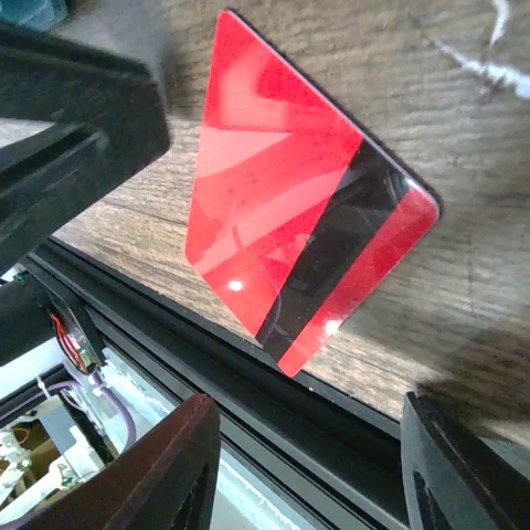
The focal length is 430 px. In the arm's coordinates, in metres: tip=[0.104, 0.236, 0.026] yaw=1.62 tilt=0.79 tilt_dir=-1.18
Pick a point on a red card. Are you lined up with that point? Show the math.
Red card: at (297, 232)
Going straight down, the gripper lands at: (362, 372)
Gap right in the image: about -0.020 m
Gap up in the image: about 0.032 m
Image right, in the arm's axes = (cos(yaw), sin(yaw)) = (cos(1.62), sin(1.62)) = (-0.049, 0.999)
Image up, in the arm's axes = (-sin(yaw), cos(yaw)) = (-0.999, -0.049)
Move = gap right * image right + gap up * image up = -0.020 * (-0.049, 0.999) + 0.032 * (-0.999, -0.049) = (-0.031, -0.022) m
Target = tip + move = (0.104, 0.236) + (-0.031, -0.022) = (0.073, 0.214) m
Distance to move = sqrt((-0.031)^2 + (-0.022)^2) = 0.038 m
Lined up (within 0.02 m)? 0.038 >= 0.02, so no
